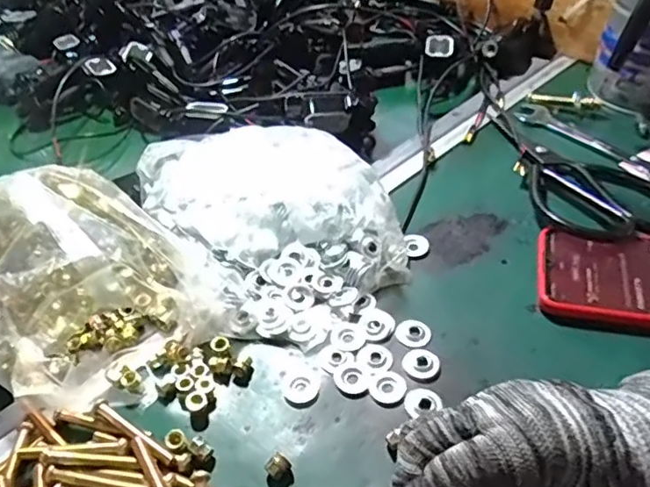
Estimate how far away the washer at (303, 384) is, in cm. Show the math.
Opposite edges: (301, 367), (301, 407)
Actual size ≈ 2.5 cm
Size in the image = 407 − 367 = 40 px
Focal length ≈ 580 px
Depth = focal length × actual size ÷ size in the image = 580 × 2.5 ÷ 40 = 36.2 cm
